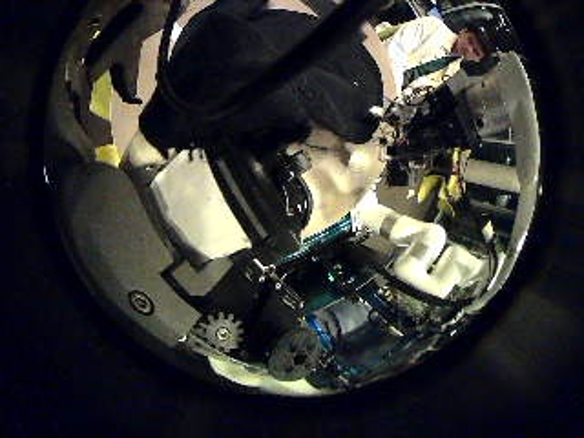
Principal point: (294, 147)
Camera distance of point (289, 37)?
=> 0.265 metres.
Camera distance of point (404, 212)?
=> 1.752 metres.
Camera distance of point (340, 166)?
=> 0.355 metres.
